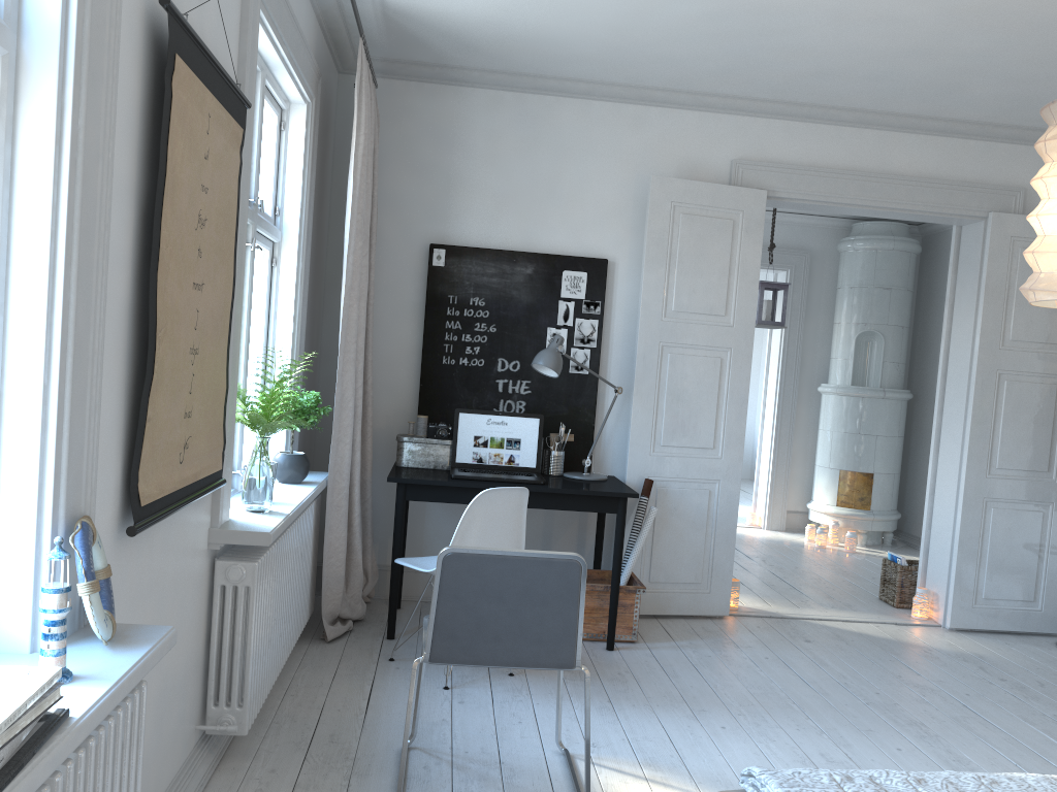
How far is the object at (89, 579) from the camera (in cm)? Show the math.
Edge pixels: (84, 515), (105, 643)
Actual size ≈ 23.8 cm
Apparent size = √((105 − 84)² + (643 − 515)²) = 130 px
Focal length ≈ 920 px
Distance from the camera = focal length × actual size ÷ apparent size = 920 × 23.8 ÷ 130 = 168.4 cm
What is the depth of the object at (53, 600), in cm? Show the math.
Edge pixels: (60, 536), (62, 683)
Actual size ≈ 23.7 cm
Apparent size = √((62 − 60)² + (683 − 536)²) = 147 px
Distance from the camera = focal length × actual size ÷ apparent size = 920 × 23.7 ÷ 147 = 148.3 cm
